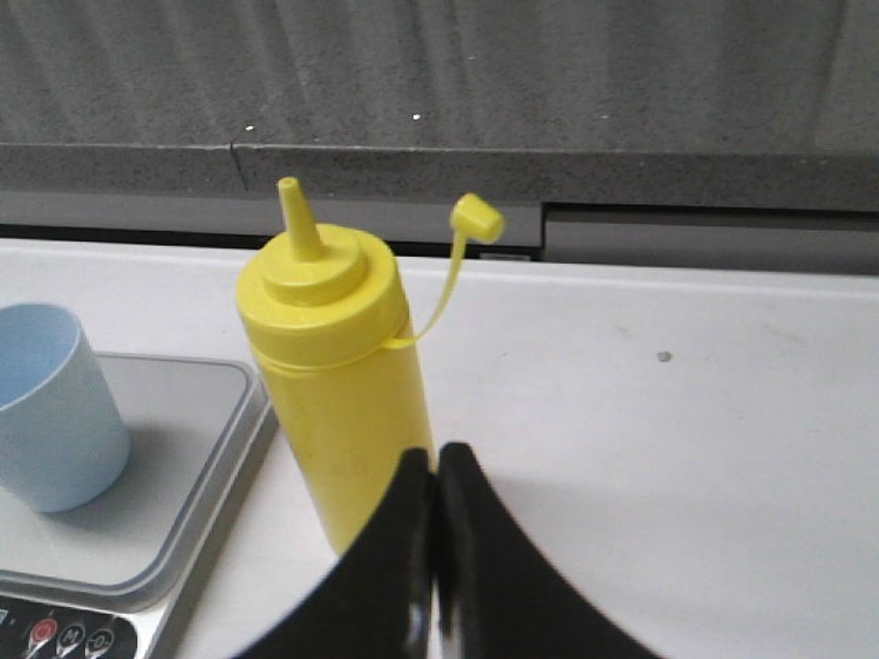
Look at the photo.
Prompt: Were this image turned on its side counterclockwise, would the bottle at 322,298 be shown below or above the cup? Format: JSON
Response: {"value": "above"}

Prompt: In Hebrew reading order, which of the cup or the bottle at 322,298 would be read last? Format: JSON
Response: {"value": "the cup"}

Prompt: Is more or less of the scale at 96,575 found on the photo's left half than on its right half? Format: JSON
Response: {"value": "more"}

